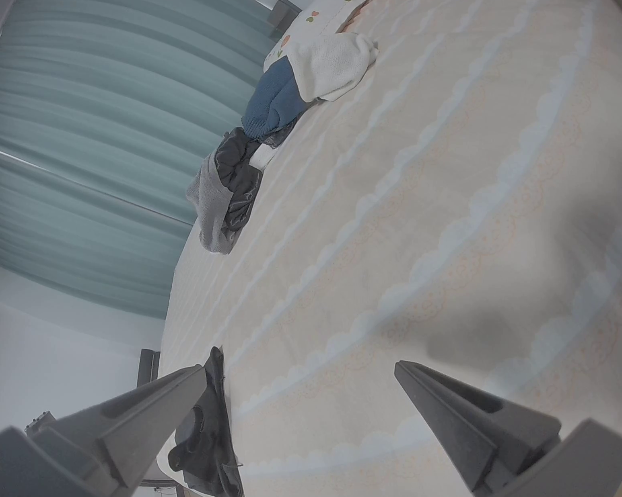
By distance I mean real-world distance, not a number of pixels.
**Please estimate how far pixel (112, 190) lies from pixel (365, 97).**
Estimated: 1888 millimeters.

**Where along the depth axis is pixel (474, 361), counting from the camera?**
82 millimeters.

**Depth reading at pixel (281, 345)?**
About 201 millimeters.

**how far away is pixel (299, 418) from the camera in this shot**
It's roughly 147 millimeters from the lens.

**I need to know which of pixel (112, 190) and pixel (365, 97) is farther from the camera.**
Pixel (112, 190) is further away.

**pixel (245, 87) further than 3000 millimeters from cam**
No.

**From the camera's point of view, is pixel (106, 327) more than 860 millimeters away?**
Yes.

